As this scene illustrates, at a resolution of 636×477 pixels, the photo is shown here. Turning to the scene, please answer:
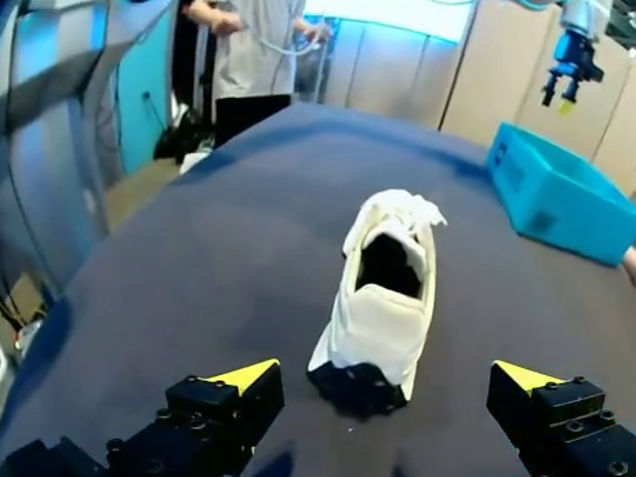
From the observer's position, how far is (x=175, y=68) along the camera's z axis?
2212 mm

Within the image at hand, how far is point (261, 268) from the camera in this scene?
0.339 m

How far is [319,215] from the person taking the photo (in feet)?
1.412

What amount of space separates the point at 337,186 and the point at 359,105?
1772 millimetres

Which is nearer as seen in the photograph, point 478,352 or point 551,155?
point 478,352

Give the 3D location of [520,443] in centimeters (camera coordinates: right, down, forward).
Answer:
(6.0, 6.6, 5.8)

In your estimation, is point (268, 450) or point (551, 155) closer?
point (268, 450)

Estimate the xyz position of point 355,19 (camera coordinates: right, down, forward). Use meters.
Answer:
(0.140, -1.423, 1.495)

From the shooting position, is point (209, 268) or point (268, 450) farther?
point (209, 268)

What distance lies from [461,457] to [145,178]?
8.349ft

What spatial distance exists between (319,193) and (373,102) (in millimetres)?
1769

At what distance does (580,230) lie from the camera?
1.254 ft

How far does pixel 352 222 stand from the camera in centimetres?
42.3

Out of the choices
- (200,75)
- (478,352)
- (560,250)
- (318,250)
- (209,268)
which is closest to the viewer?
(478,352)

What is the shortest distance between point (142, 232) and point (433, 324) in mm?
412

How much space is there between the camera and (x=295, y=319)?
11.23 inches

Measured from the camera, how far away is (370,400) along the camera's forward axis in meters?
0.188

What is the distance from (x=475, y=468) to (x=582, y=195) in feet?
1.551

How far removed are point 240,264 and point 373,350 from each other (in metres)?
0.221

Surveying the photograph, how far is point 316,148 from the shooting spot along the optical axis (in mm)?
645

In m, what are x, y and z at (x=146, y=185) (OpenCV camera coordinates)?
(-1.364, -0.425, 1.975)

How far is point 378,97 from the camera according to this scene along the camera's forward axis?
6.234ft

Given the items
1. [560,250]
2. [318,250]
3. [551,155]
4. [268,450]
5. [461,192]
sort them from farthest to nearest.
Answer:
[551,155], [461,192], [560,250], [318,250], [268,450]
